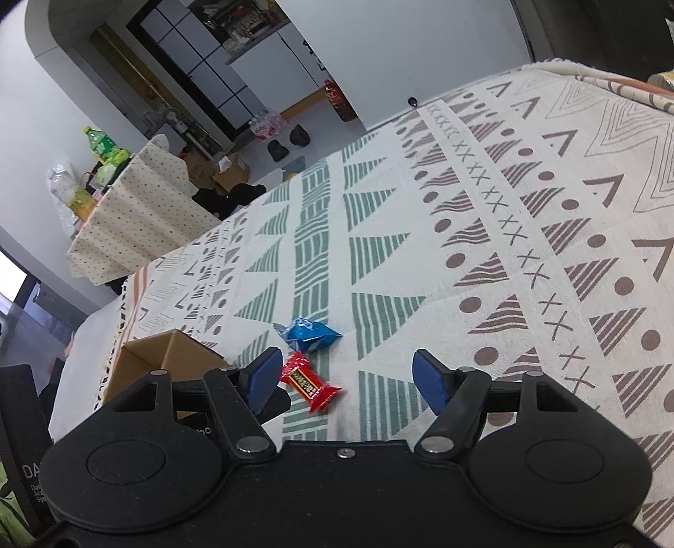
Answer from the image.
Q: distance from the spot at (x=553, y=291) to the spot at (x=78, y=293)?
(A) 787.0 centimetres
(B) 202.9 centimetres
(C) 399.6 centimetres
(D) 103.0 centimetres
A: (B)
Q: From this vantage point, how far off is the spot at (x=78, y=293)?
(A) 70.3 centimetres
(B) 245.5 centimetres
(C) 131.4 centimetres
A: (C)
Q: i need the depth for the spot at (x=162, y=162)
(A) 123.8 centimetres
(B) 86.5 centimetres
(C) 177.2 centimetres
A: (B)
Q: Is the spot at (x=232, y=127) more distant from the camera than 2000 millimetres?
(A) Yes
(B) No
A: (A)
